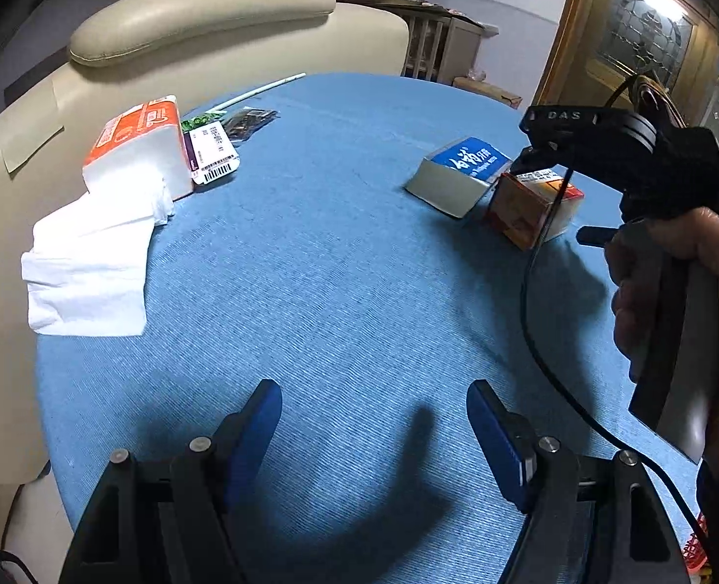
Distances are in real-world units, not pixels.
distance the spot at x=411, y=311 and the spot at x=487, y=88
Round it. 2.31 m.
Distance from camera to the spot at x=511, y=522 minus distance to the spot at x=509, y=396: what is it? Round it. -0.04 m.
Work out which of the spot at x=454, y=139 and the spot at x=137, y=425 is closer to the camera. The spot at x=137, y=425.
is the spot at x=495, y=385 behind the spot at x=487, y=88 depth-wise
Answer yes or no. No.
